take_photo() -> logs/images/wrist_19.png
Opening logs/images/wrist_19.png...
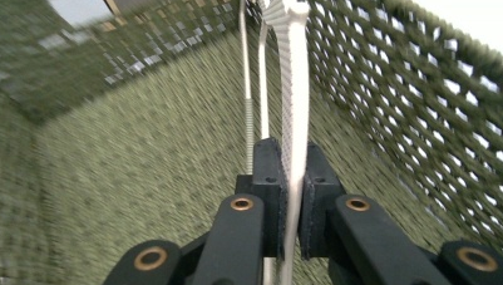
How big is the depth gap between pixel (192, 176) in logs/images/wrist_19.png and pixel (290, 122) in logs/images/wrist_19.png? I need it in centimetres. 14.3 centimeters
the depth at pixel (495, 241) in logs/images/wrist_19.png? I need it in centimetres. 16.2 centimeters
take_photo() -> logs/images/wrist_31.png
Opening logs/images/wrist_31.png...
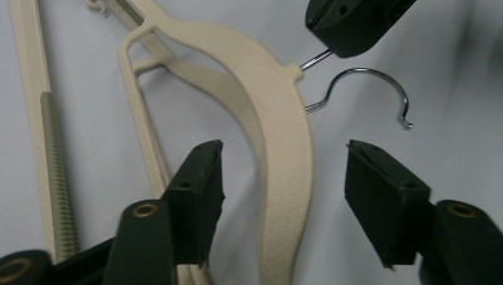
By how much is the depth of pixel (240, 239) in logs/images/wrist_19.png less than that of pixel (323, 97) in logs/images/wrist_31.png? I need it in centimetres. 10.5 centimeters
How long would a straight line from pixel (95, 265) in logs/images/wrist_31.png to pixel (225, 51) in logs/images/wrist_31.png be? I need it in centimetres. 9.0 centimeters
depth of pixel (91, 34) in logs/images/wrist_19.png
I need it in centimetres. 24.5 centimeters
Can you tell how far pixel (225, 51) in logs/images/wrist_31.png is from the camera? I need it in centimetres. 11.7 centimeters
